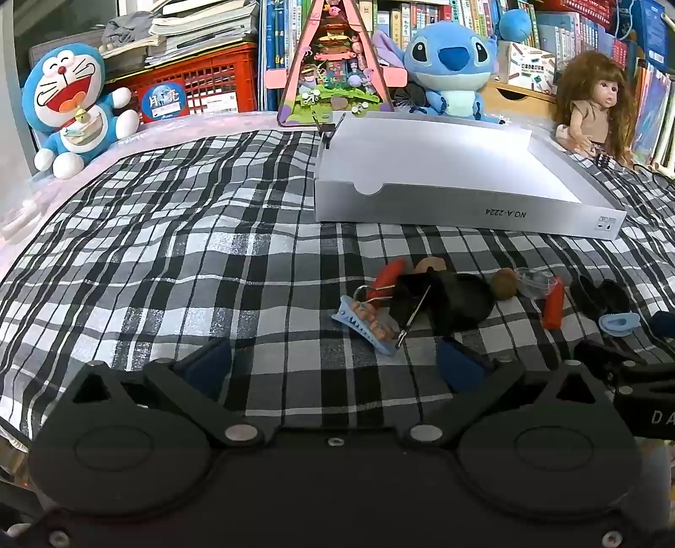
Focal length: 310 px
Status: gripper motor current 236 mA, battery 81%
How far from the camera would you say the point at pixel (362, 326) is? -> 15.0 cm, roughly.
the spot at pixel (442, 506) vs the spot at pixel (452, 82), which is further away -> That would be the spot at pixel (452, 82).
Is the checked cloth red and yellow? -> No, the cloth is black, white and grey.
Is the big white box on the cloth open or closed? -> Open at the top.
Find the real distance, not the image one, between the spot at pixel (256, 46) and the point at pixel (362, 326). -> About 54.0 cm, straight-line.
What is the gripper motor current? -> The gripper motor current is 236 mA.
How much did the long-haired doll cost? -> Can't tell from the photo.
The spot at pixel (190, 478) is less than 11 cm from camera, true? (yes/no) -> yes
